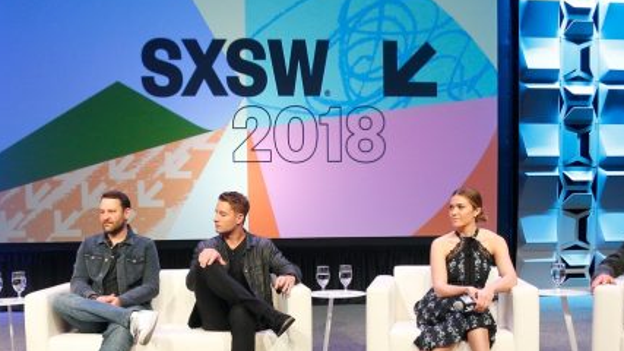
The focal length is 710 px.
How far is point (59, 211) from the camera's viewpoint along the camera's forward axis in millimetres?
5625

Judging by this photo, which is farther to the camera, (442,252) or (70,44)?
(70,44)

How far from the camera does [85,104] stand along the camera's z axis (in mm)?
5656

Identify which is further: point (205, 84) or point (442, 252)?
point (205, 84)

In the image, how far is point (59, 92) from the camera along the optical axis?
5631 mm

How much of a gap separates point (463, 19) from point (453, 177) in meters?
1.33

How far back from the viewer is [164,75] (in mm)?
5718

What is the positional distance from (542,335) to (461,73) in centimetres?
224

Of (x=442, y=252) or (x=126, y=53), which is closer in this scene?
(x=442, y=252)

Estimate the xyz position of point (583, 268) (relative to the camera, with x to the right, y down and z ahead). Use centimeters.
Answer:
(235, 80, 626)

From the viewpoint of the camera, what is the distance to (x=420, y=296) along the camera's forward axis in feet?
13.2

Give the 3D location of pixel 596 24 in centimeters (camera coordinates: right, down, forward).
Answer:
(248, -132, 631)

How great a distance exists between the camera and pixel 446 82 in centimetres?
599

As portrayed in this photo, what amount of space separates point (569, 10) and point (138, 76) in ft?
12.2

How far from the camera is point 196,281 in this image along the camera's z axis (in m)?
3.51

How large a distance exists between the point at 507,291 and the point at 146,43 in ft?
11.7

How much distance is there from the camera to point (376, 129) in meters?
5.92

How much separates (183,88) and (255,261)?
249 centimetres

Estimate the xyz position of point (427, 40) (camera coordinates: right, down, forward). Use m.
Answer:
(0.96, -1.13, 5.97)

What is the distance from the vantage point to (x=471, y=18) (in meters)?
6.05

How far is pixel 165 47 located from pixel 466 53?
2506 mm
